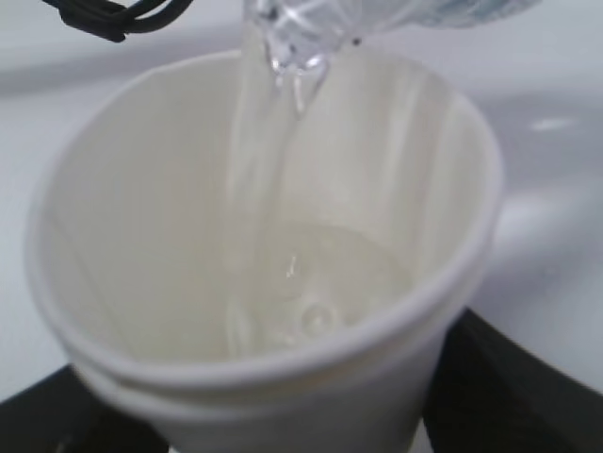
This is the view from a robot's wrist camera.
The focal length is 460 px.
The depth at point (589, 246) is 18.6 cm.
The depth at point (578, 306) is 16.5 cm.
The depth at point (583, 19) is 35.8 cm.
The depth at point (464, 34) is 36.0 cm.
The depth at point (522, 140) is 24.6 cm.
The depth at point (580, 310) is 16.4 cm.
